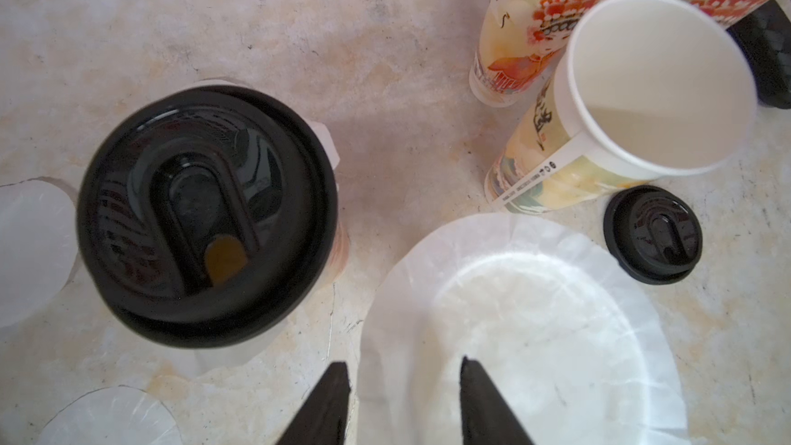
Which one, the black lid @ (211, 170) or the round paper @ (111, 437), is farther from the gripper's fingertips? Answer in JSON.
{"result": "round paper"}
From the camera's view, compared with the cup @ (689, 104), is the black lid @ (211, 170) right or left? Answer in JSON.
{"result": "left"}
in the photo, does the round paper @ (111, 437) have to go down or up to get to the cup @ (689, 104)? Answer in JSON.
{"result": "up"}
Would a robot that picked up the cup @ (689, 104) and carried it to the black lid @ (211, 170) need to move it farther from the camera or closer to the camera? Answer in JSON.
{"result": "closer"}
